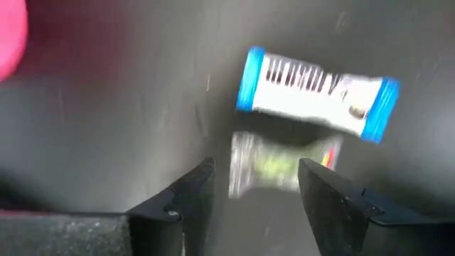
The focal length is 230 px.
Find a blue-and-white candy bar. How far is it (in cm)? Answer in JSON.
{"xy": [316, 92], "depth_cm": 14.1}
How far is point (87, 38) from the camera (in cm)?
15.2
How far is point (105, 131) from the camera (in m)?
0.167
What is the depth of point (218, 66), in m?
0.151
